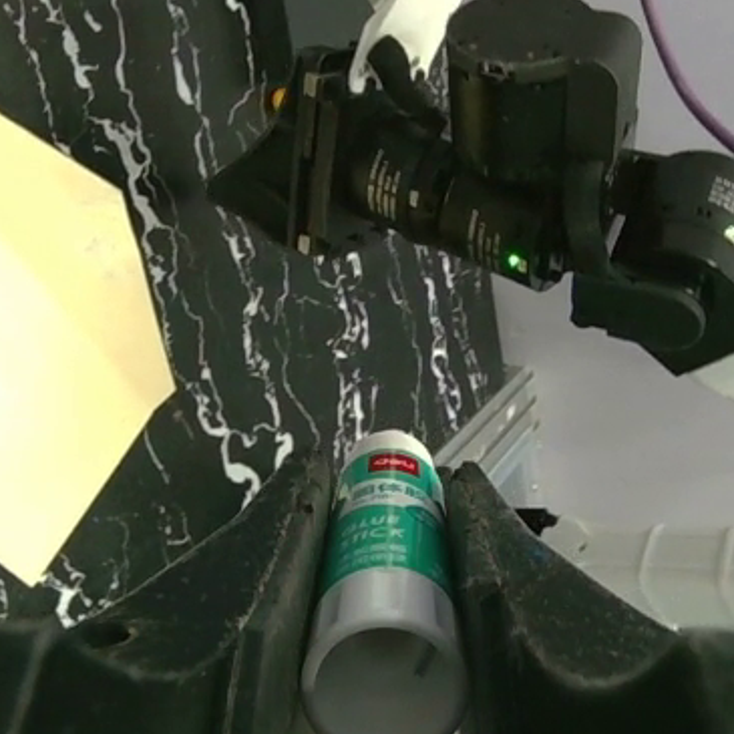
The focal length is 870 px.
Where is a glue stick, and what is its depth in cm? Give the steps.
Location: (383, 664)
Endpoints: (319, 605), (451, 589)
Apparent size = √((451 - 319)² + (605 - 589)²) = 133 px
Actual size ≈ 1.6 cm
Depth = focal length · actual size / apparent size = 870 · 1.6 / 133 = 10.5 cm
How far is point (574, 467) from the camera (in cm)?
94.6
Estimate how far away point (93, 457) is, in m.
0.45
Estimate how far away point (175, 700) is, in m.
0.05
